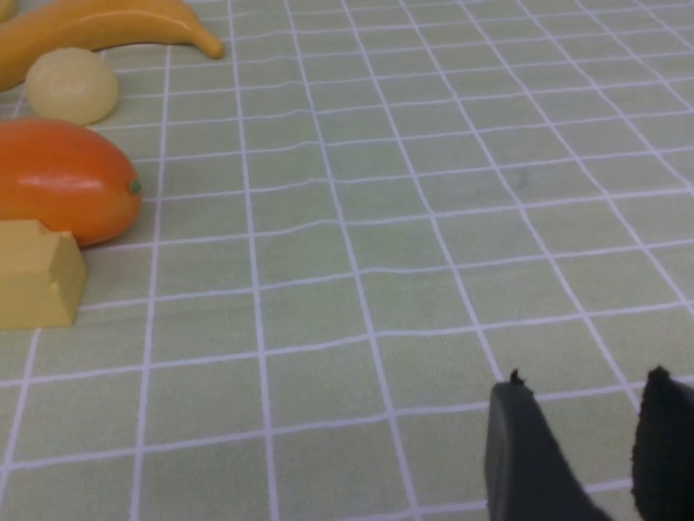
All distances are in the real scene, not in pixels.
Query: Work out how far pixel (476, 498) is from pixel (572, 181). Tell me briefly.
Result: I'd say 8.2 in.
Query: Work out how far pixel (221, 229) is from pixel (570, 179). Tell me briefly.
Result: I'd say 7.8 in.
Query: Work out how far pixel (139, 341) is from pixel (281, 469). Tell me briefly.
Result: I'd say 3.6 in.
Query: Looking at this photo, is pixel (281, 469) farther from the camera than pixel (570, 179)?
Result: Nope
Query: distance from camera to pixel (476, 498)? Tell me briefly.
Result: 9.3 in from the camera.
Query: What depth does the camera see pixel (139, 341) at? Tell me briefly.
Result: Depth: 11.4 in.
